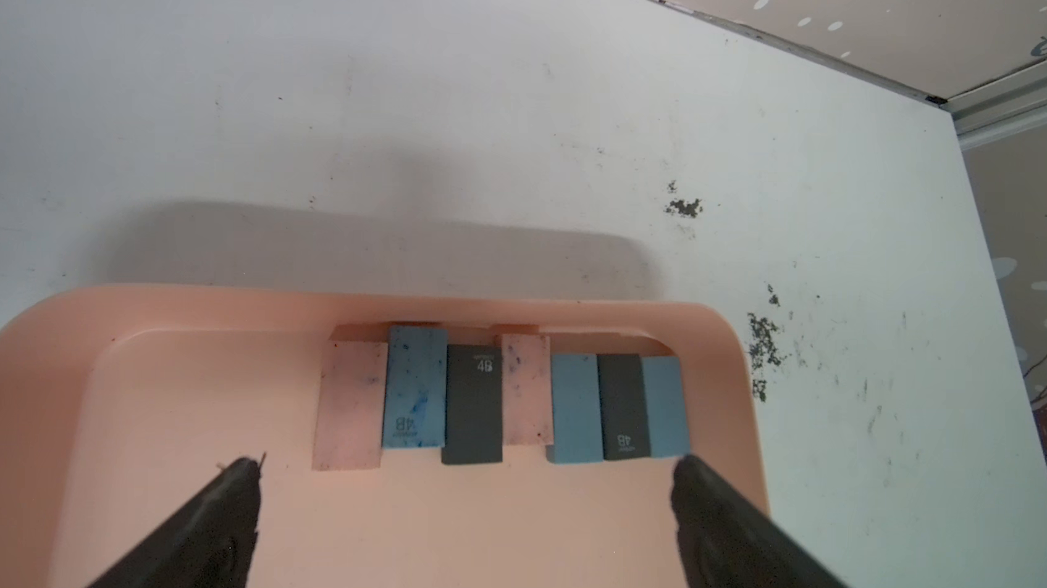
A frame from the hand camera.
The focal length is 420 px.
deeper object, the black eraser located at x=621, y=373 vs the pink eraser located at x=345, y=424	The black eraser
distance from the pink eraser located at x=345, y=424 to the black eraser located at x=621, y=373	13 cm
